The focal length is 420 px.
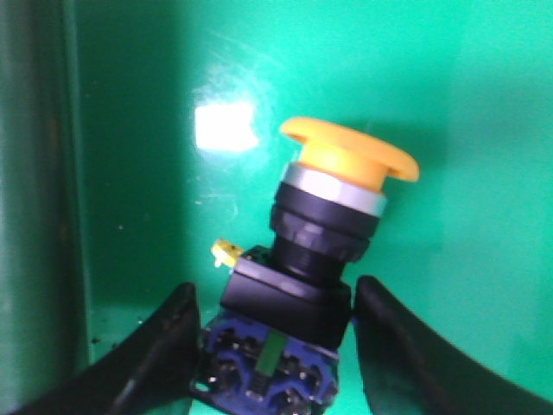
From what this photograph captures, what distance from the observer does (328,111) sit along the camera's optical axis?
145mm

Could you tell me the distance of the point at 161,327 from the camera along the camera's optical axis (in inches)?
3.49

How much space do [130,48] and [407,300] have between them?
0.430 feet

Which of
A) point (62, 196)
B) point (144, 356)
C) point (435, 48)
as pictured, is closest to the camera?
point (144, 356)

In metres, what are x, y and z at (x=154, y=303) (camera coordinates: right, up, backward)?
(-0.045, -0.040, -0.160)

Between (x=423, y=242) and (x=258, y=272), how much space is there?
7.7 cm

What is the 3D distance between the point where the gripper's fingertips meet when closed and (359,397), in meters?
0.069

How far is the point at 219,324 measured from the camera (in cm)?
10.1

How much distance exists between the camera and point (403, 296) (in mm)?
155

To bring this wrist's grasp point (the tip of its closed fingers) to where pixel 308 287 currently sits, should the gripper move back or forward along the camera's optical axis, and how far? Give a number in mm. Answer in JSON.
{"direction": "back", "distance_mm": 19}

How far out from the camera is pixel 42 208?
0.313ft

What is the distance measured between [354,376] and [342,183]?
9.5 centimetres

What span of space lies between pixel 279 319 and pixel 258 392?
0.056 ft

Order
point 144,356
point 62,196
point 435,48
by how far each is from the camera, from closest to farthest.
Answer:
1. point 144,356
2. point 62,196
3. point 435,48

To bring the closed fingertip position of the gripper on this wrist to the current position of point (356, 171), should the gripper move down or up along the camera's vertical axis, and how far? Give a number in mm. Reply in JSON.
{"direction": "up", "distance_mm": 38}

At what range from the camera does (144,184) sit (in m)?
0.153

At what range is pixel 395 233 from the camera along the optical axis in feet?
0.496

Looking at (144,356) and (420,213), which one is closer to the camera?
(144,356)

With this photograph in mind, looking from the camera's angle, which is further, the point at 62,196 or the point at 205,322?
the point at 205,322

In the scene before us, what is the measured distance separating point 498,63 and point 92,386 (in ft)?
0.477

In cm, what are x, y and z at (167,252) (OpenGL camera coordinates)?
(-3.9, -2.0, -15.7)

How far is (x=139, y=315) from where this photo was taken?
161 mm

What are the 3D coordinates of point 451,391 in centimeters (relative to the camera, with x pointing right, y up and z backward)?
(2.7, -3.0, -6.6)

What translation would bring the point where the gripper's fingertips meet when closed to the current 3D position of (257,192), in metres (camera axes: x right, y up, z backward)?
(-0.009, 0.034, -0.034)

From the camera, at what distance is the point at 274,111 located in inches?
5.74

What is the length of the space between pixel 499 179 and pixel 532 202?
0.014 metres

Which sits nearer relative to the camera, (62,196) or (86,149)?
(62,196)
